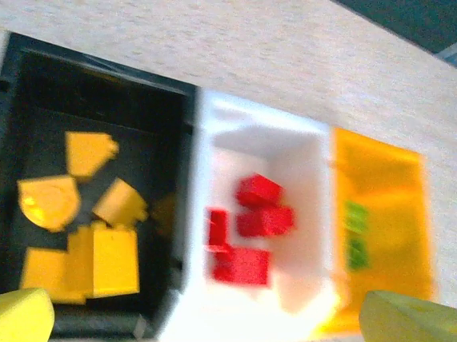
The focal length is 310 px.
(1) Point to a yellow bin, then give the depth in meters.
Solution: x=385, y=160, 0.299 metres
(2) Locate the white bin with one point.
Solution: x=265, y=120
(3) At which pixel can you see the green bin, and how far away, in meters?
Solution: No green bin in this image
